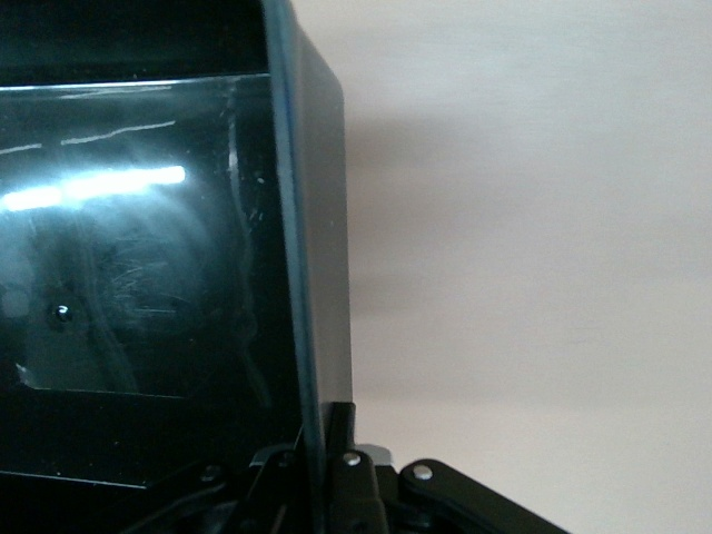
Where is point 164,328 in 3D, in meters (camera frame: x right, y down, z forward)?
(-0.100, 0.031, 0.221)

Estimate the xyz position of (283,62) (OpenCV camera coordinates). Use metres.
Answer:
(-0.014, -0.038, 0.079)

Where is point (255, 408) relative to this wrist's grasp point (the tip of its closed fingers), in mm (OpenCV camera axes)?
(-43, 14, 61)

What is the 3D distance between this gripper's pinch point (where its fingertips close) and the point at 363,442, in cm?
21.7

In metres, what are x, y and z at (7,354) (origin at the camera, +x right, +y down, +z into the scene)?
(-0.197, 0.048, 0.239)

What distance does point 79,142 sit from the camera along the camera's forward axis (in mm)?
200

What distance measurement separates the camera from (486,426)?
1.127 feet

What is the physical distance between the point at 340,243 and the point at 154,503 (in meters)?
0.089

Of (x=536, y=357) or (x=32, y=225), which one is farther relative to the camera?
(x=536, y=357)

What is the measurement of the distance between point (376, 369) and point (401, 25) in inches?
9.38

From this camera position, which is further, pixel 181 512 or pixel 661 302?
pixel 661 302

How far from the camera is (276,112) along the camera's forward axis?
0.270 ft

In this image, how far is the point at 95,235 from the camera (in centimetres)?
21.2

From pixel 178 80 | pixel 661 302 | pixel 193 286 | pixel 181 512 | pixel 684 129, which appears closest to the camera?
pixel 181 512

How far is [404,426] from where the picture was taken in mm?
352

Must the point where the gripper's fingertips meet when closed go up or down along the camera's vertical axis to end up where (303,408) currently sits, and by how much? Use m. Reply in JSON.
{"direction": "up", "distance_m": 0.022}

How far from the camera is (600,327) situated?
305 millimetres

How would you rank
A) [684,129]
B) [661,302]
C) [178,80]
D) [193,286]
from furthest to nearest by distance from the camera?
[661,302]
[684,129]
[193,286]
[178,80]

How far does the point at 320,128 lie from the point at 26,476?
0.837ft

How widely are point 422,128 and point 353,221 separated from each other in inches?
2.98

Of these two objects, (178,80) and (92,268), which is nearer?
(178,80)

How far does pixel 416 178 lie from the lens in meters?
0.283

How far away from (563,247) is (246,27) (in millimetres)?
237

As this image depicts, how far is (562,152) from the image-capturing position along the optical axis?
0.268 meters

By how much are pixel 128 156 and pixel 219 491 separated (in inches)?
6.27

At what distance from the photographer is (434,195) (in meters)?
0.285

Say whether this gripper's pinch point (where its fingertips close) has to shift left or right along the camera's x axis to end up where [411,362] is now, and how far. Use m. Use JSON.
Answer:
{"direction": "right", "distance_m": 0.051}
